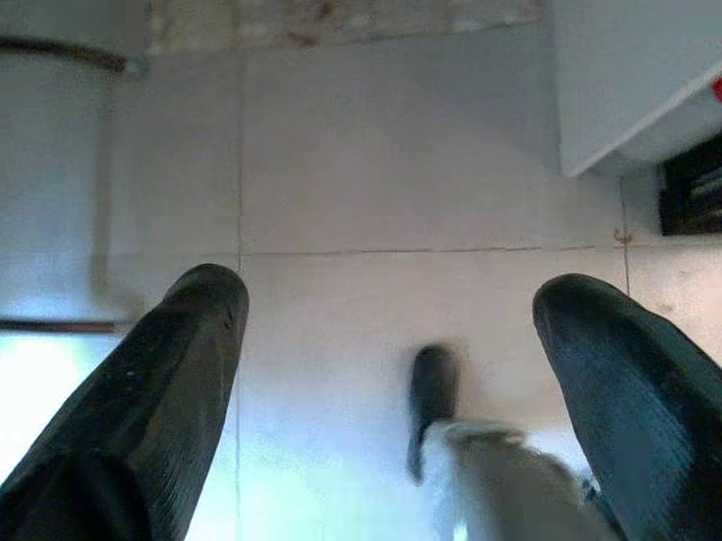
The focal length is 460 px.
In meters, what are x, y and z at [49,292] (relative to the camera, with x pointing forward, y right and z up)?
(0.739, -0.511, -0.035)

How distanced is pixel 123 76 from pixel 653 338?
0.881 meters

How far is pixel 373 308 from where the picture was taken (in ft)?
2.251

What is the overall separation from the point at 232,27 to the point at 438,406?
26.46 inches

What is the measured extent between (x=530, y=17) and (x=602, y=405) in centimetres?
78.2

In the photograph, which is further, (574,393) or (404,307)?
(404,307)

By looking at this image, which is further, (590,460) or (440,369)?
(440,369)

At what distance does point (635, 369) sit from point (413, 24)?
0.768 m

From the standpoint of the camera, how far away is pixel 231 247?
713mm

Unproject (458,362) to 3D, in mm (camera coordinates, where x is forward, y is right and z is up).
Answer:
(671, 137, -134)

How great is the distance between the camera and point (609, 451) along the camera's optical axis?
76 millimetres

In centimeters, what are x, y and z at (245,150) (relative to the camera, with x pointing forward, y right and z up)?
(72.4, -18.8, 19.0)

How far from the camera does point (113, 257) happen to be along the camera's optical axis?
2.400 ft

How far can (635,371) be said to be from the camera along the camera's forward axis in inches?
2.69

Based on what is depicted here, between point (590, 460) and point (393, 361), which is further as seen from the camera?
point (393, 361)

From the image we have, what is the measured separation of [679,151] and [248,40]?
648 millimetres

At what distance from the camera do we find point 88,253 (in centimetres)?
73.6

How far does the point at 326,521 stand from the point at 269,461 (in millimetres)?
122

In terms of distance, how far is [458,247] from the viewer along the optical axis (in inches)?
26.84

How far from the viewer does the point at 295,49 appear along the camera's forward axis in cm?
73.2

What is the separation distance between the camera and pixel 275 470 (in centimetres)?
68.9
